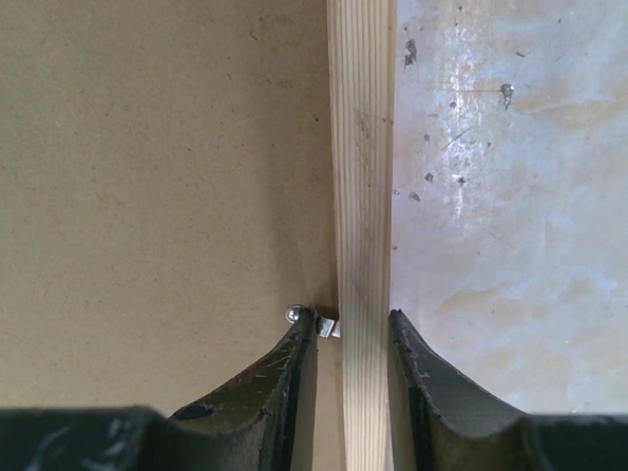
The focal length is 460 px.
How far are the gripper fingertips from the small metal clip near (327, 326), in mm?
16 mm
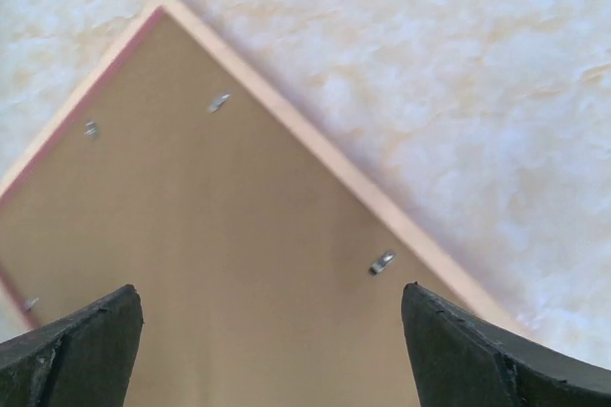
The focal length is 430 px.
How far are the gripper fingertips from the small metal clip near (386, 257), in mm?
207 mm
